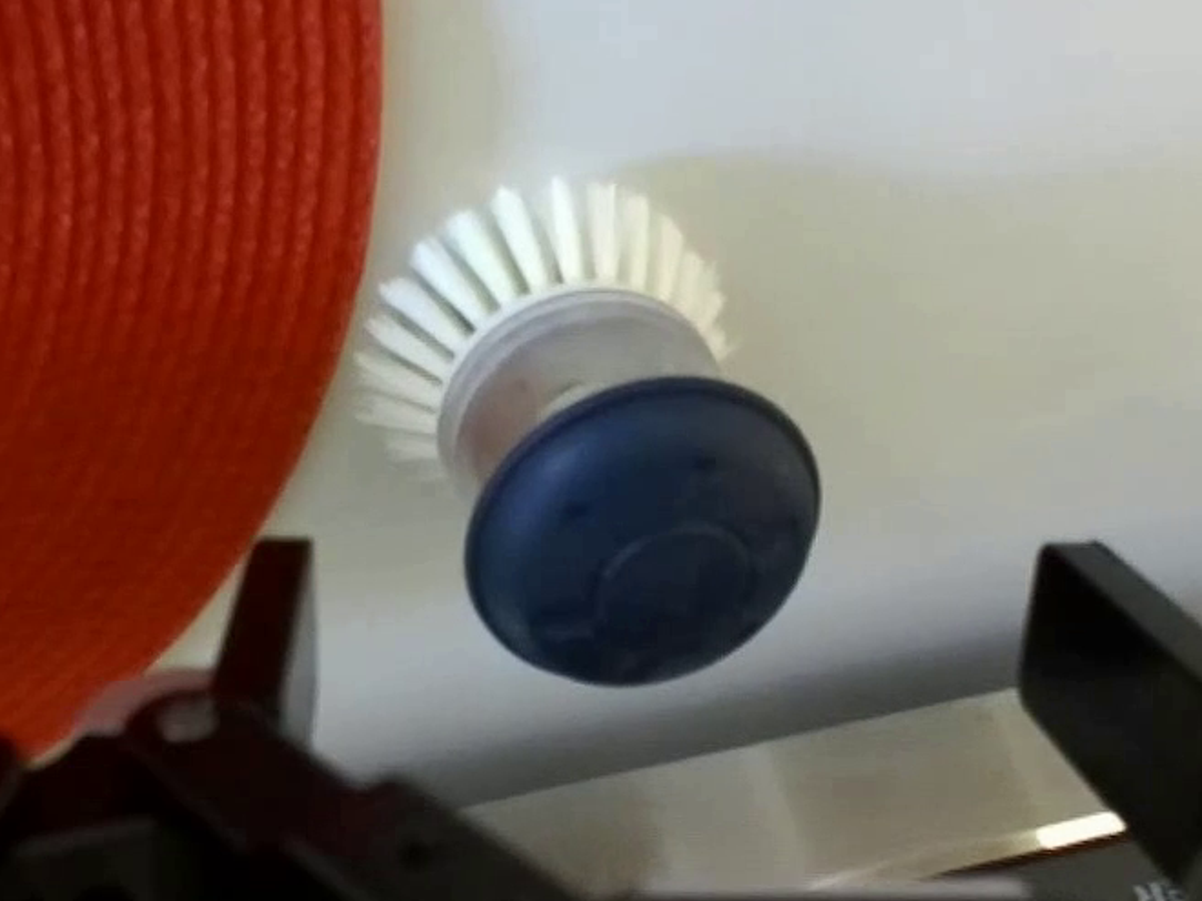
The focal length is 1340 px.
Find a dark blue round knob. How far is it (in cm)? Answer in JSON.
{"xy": [647, 512], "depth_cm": 19.8}
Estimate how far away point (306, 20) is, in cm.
22.2
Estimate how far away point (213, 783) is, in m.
0.11
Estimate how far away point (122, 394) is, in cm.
25.3
